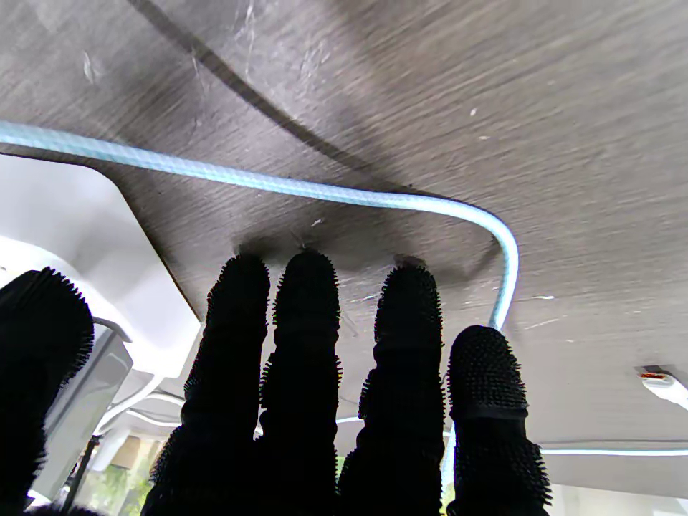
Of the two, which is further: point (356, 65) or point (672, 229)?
point (672, 229)

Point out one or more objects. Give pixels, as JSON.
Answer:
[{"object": "light blue USB cable", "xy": [275, 187]}, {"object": "white power strip", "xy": [54, 228]}]

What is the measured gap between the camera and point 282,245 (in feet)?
0.428

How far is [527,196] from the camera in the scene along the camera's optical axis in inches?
3.83

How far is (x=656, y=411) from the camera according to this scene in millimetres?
201

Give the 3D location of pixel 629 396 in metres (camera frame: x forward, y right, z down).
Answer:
(0.192, 0.129, 0.063)

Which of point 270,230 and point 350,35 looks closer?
point 350,35

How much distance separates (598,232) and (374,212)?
5.4 cm

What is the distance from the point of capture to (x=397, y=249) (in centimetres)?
12.4

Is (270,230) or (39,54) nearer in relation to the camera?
(39,54)

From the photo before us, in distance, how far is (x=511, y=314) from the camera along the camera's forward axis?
0.147 m

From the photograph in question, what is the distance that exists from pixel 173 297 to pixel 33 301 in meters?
0.100

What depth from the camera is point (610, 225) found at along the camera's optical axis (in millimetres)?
101

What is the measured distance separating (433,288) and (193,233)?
0.270ft

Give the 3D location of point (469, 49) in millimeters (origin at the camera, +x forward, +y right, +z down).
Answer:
(70, 20, -35)

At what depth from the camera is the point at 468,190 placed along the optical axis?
0.100 m

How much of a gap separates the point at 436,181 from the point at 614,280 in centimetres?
6.3

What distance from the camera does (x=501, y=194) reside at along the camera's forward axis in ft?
0.325
